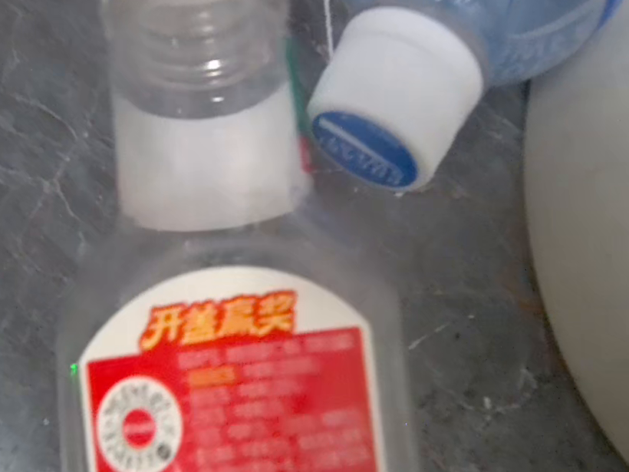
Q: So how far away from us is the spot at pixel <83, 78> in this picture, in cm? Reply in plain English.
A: 12.9 centimeters.
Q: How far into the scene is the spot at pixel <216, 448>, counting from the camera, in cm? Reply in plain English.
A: About 6.9 centimeters from the camera.
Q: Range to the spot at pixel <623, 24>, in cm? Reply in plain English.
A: The camera is 13.5 centimeters from the spot at pixel <623, 24>.
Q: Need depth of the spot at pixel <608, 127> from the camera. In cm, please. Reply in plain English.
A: It's 13.3 centimeters away.
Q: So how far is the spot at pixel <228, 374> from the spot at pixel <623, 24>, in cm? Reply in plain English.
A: Somewhere around 12.1 centimeters.
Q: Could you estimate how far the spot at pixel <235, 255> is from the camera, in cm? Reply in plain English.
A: Roughly 7.7 centimeters from the viewpoint.
